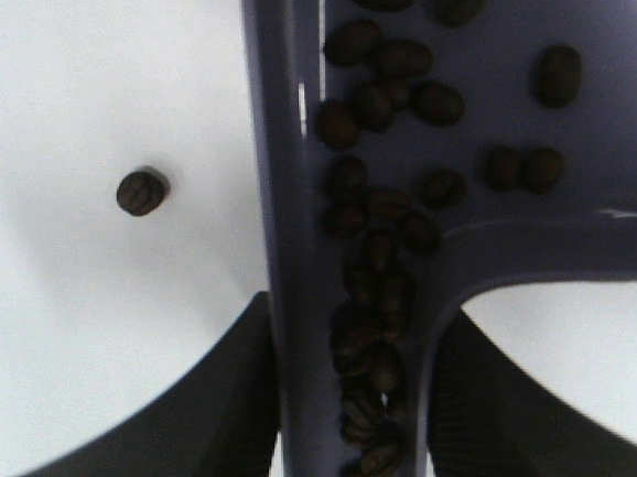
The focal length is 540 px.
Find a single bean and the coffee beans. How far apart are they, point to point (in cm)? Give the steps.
Single bean: at (141, 192), depth ≈ 12.0 cm
Coffee beans: at (375, 235), depth ≈ 11.8 cm
Difference across the image ≈ 5.2 cm
Depth difference = 12.0 - 11.8 = 0.2 cm
Total distance = √(difference across the image² + depth difference²) = √(5.2² + 0.2²) = 5.2 cm
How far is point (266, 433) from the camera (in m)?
0.10
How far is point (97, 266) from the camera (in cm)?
13.2
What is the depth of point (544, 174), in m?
0.11
